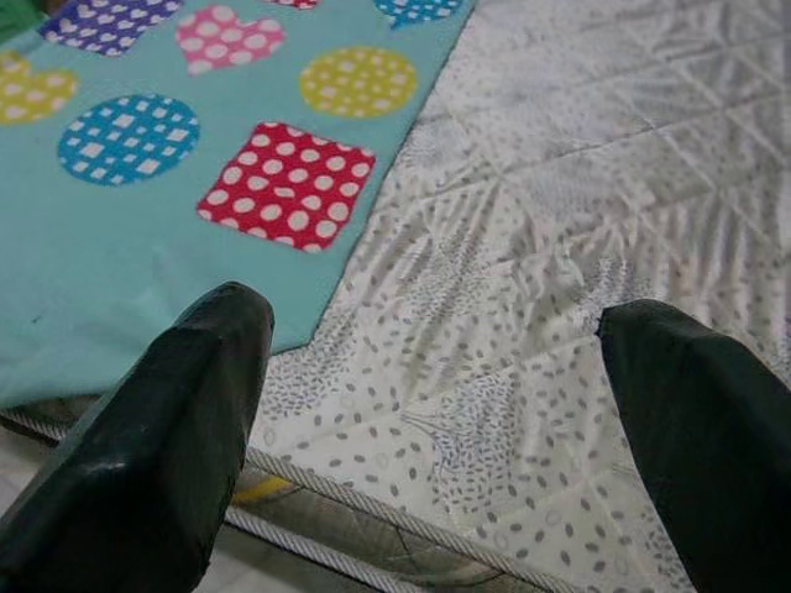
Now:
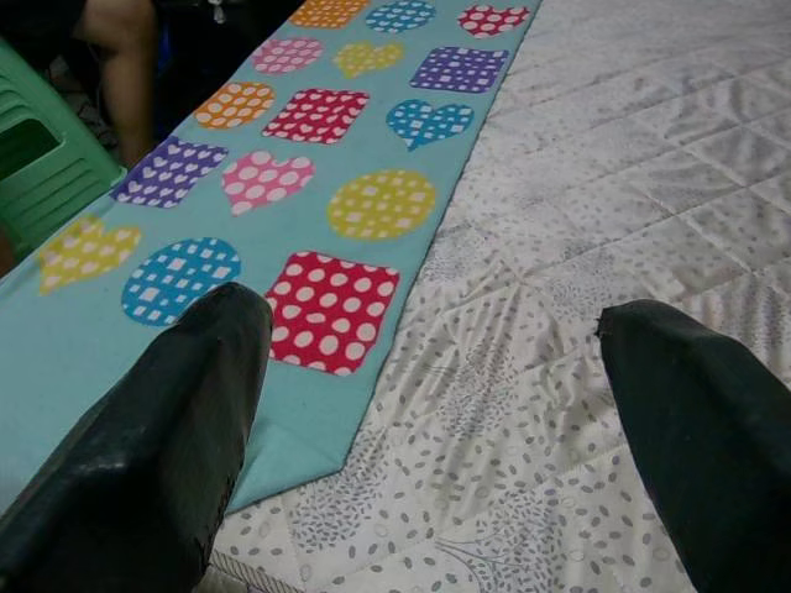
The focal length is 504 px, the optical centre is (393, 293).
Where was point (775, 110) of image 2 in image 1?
[759, 38]
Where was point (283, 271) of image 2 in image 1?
[249, 140]
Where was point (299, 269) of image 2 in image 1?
[267, 141]
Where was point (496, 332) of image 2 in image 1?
[471, 224]
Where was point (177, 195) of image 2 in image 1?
[122, 43]
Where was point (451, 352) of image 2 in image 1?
[425, 240]
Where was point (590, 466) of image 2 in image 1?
[552, 354]
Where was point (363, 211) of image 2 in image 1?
[339, 87]
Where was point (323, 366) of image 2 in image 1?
[291, 241]
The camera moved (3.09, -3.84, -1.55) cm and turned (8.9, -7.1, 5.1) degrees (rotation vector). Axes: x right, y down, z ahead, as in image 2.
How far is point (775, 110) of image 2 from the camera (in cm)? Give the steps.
Match in image 1: (759, 38)
Lens distortion: small
With the camera's turn undone = (759, 38) rotated by (-8.9, 7.1, -5.1) degrees = (810, 76)
Disparity in x = 810 - 775 = 35 px
Pixels from centre = 810 - 393 = 417 px
Depth = (focal length × move right - pixels from centre × move ahead) / disparity = (504 × 3.09 - 417 × (-1.55)) / 35 = (1557.36 - (-646.35)) / 35 = 2203.71 / 35 = 63.0 cm
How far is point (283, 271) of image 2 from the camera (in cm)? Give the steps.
Match in image 1: (249, 140)
Lens distortion: small
With the camera's turn undone = (249, 140) rotated by (-8.9, 7.1, -5.1) degrees = (309, 235)
Disparity in y = 235 - 271 = -36 px
Pixels from centre = 235 - 293 = -58 px
Depth = (focal length × move down - pixels from centre × move ahead) / disparity = (504 × (-3.84) - (-58) × (-1.55)) / (-36) = (-1935.36 - 89.9) / (-36) = -2025.26 / (-36) = 56.3 cm
